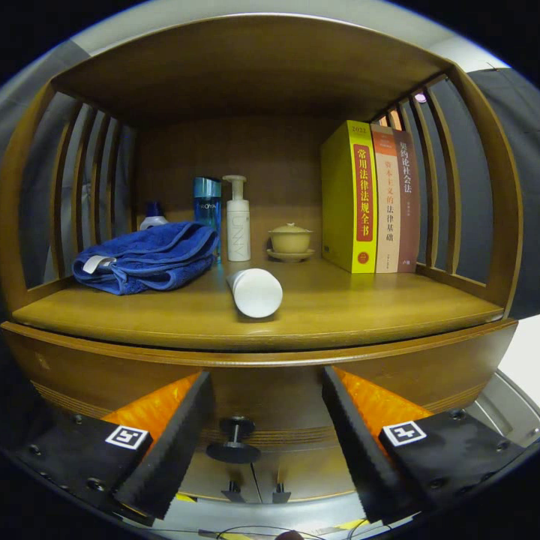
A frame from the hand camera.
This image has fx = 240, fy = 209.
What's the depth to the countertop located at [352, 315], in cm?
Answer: 18.7cm.
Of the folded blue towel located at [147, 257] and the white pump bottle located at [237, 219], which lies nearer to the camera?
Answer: The folded blue towel.
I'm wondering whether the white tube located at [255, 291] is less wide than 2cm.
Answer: No.
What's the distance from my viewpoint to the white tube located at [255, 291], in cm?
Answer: 17.8cm.
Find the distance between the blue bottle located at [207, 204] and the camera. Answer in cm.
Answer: 41.4cm.
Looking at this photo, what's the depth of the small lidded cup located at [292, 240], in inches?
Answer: 16.5in.
